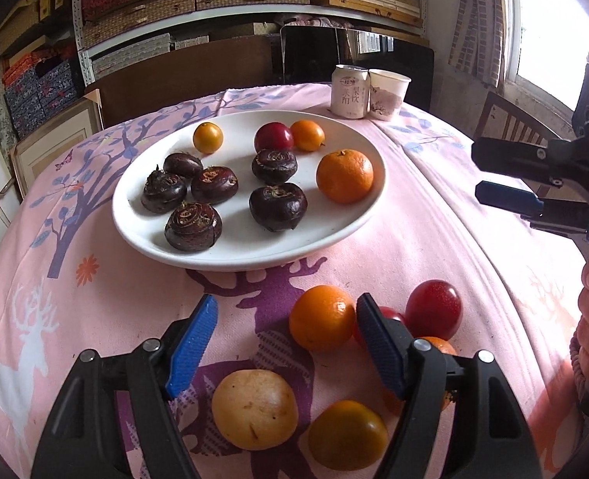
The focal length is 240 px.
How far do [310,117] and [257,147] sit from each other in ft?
0.318

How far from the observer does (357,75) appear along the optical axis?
29.9 cm

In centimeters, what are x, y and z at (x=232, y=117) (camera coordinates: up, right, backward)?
(16.4, -8.2, -28.3)

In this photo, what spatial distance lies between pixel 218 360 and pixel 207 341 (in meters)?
0.035

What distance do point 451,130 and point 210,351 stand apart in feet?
1.571

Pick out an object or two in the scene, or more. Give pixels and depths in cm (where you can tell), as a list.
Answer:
- red plum (274, 137): 22.0 cm
- white plate (142, 231)
- drink can (350, 92): 32.0 cm
- greenish orange (348, 434): 7.1 cm
- wooden chair (511, 122)
- yellow fruit (255, 408): 8.0 cm

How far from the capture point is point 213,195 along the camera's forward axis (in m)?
0.185

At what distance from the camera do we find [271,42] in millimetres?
802

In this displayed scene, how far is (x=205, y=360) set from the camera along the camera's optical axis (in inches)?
4.74

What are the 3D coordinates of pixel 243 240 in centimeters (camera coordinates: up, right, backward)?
(0.0, -3.6, -16.8)

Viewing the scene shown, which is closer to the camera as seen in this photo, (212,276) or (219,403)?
(219,403)

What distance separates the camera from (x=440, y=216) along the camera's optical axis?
201 millimetres

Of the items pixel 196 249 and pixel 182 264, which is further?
pixel 196 249

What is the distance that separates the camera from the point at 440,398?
4.7cm

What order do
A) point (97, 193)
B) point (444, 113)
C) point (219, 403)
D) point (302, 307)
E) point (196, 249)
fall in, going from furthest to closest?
1. point (444, 113)
2. point (97, 193)
3. point (196, 249)
4. point (302, 307)
5. point (219, 403)

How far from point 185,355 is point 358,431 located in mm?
75

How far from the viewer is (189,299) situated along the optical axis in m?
0.145

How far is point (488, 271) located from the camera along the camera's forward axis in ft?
0.512
